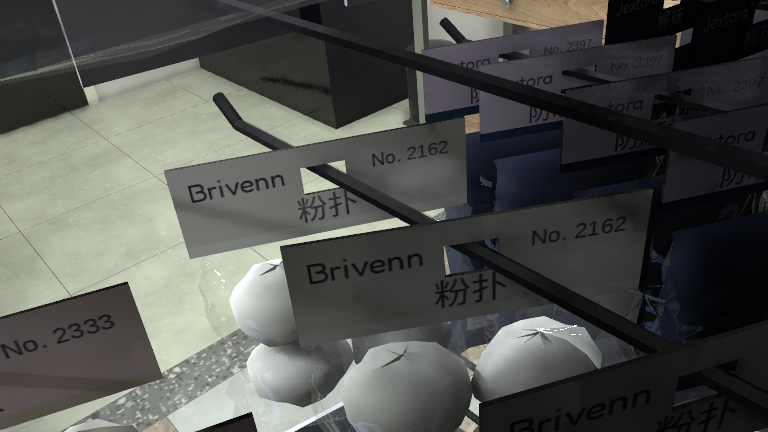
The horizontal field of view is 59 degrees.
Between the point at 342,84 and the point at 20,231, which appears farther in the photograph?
the point at 342,84

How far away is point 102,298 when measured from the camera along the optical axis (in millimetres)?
181

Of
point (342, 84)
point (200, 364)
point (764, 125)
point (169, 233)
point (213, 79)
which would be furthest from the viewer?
point (213, 79)

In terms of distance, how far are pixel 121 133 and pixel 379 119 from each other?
4.398ft

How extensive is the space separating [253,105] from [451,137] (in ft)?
11.56

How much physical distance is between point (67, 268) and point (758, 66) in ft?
8.51

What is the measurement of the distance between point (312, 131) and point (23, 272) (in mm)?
1418

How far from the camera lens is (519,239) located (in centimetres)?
19.1

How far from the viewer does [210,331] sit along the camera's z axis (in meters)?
2.12

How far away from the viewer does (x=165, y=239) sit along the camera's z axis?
2595 mm

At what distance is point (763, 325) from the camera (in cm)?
14.3

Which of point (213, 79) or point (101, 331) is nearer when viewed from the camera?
point (101, 331)

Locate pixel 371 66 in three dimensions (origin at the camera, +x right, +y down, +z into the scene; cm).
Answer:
(-6.1, -73.2, 329.6)

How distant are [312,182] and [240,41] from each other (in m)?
2.60

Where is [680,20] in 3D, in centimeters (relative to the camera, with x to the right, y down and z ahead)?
(17.2, -11.4, 39.1)

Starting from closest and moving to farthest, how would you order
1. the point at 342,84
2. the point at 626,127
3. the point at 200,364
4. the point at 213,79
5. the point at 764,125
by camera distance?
1. the point at 626,127
2. the point at 764,125
3. the point at 200,364
4. the point at 342,84
5. the point at 213,79

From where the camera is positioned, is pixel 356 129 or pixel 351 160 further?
pixel 356 129

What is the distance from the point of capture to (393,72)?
3.41 m

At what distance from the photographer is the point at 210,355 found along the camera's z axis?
2032mm

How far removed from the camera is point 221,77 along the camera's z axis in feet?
13.28

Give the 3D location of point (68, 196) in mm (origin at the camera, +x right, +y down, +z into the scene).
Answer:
(-1384, -86, 2953)

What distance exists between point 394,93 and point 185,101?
1.21 metres

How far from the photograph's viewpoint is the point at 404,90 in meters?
3.50
